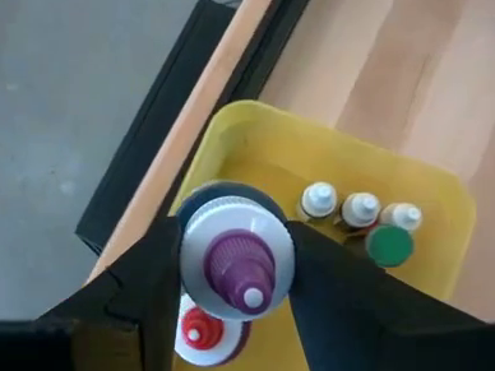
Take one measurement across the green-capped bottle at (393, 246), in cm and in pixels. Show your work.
True span ≈ 2.0 cm
Edges: (365, 246), (413, 246)
Span in the image = 413 - 365 = 48 px
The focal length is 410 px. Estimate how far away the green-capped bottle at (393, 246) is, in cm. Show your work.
Depth = focal length × true span / span in the image = 410 × 2.0 / 48 = 17.1 cm
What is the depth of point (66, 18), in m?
1.33
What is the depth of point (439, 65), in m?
0.27
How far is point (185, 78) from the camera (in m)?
0.66
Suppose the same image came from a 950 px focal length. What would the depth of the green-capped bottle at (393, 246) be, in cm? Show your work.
Depth = focal length × true span / span in the image = 950 × 2.0 / 48 = 39.6 cm
